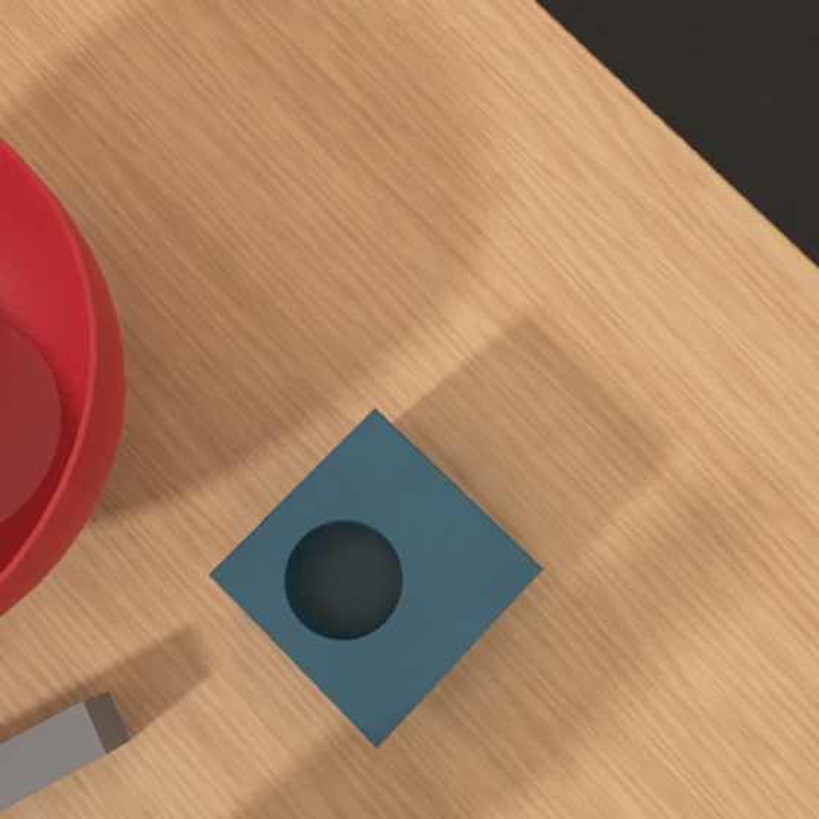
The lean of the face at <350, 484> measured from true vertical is 90°.
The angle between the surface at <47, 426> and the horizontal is 0°.
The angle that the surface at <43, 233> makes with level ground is 63°.
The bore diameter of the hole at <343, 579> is 3.1 cm.
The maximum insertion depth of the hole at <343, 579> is 2.8 cm.
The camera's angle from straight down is 11°.
